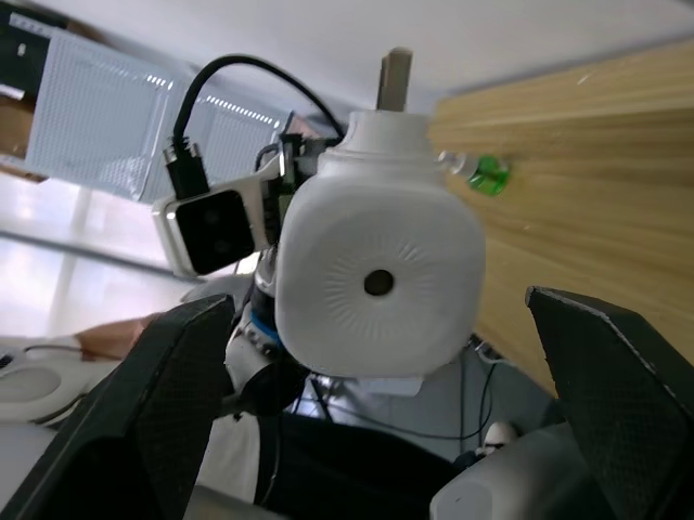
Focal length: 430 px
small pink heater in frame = No.
